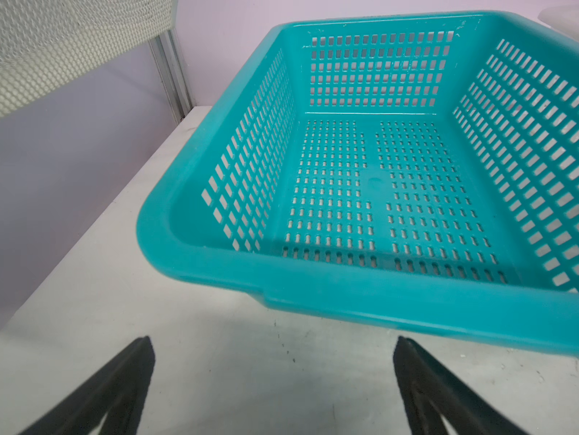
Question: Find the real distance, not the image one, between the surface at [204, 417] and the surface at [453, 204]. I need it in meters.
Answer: About 0.252m.

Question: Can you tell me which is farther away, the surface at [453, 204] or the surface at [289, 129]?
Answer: The surface at [289, 129] is more distant.

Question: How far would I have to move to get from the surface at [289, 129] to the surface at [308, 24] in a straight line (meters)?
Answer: That's roughly 0.125m.

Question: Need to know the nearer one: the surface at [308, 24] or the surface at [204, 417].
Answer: Closer: the surface at [204, 417]

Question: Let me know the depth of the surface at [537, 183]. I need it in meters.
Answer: About 0.194m from the camera.

